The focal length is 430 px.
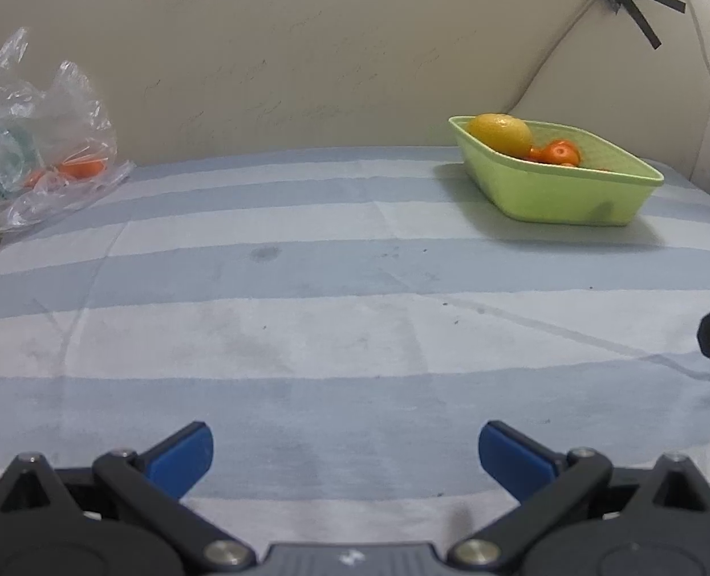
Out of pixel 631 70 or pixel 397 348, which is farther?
pixel 631 70

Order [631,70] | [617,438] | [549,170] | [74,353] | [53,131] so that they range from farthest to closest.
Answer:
[631,70], [53,131], [549,170], [74,353], [617,438]

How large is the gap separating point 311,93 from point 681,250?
426mm

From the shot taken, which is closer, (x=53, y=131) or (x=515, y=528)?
(x=515, y=528)

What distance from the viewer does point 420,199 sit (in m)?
0.352

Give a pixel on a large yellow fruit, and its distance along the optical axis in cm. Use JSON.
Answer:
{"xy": [502, 133], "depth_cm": 36.3}

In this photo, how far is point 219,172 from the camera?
43.3cm

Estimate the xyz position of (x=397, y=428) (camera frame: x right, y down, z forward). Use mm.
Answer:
(18, 60, 175)

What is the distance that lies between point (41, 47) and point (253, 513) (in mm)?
569

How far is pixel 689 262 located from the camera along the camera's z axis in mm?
281

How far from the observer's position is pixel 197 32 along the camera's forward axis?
0.397 meters

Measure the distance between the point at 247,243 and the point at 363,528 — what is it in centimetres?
21.5

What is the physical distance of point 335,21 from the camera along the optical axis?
411 mm

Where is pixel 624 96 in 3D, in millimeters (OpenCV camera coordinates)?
(384, -285, 472)

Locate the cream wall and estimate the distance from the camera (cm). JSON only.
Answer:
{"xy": [313, 50], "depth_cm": 43.0}

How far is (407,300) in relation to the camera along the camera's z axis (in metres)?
0.243

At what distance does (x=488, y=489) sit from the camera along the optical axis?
0.489 feet

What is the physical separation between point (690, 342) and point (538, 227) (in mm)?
151

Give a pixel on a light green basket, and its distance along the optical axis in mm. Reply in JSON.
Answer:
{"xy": [570, 195], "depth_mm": 294}

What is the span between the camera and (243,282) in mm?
259

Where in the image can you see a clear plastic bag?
(28,147)

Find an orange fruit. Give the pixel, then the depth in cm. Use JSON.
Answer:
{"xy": [82, 168], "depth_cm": 40.3}
